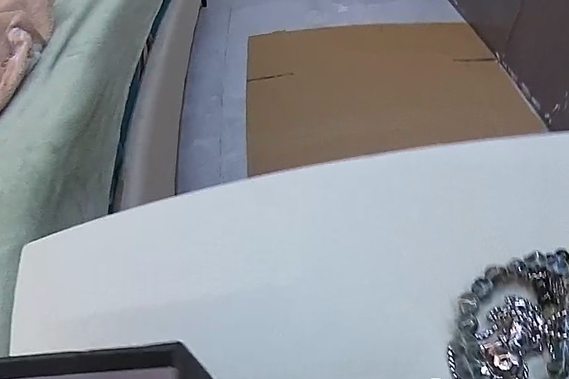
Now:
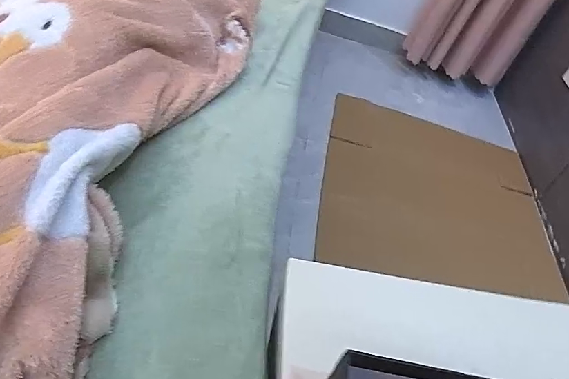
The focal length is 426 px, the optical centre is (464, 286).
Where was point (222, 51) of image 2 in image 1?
[9, 63]
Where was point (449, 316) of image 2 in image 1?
[210, 231]
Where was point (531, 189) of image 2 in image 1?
[491, 53]
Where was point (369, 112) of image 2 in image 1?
[286, 40]
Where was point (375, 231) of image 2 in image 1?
[313, 155]
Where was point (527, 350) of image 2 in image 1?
[362, 240]
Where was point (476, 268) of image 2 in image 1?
hidden
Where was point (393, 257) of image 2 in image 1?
hidden
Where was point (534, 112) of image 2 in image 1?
out of view
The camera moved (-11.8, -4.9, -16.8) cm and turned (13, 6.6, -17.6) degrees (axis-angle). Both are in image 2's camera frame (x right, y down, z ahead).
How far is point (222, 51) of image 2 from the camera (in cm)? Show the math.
Same point in image 1: (9, 63)
Lens distortion: too large to triangulate
Depth ≈ 34.8 cm
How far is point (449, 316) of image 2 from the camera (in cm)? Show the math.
Same point in image 1: (210, 231)
Lens distortion: too large to triangulate
Depth ≈ 33.1 cm
